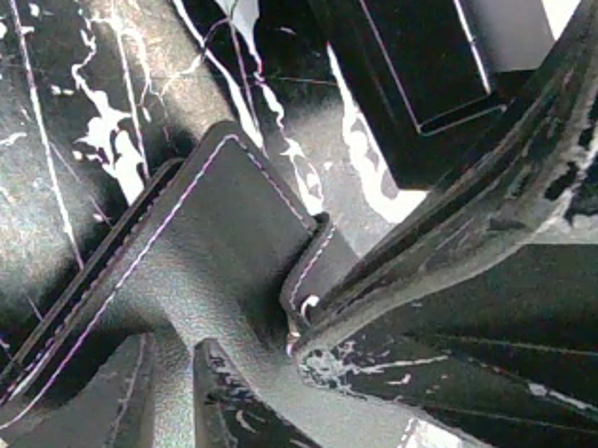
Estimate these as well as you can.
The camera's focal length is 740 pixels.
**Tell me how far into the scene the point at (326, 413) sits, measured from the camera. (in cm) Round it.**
19

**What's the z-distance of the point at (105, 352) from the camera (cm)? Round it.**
14

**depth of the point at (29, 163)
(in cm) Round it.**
14

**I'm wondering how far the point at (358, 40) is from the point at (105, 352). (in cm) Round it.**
8

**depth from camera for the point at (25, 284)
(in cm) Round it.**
14

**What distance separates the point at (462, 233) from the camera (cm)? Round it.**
12

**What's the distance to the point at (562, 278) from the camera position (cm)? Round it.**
11

